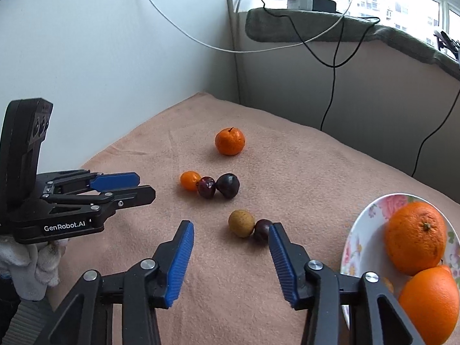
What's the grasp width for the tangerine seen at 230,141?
0.042m.
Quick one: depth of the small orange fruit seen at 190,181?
0.232m.
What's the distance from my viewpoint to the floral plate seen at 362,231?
0.148m.
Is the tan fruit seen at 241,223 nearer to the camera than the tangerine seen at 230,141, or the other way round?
The tan fruit.
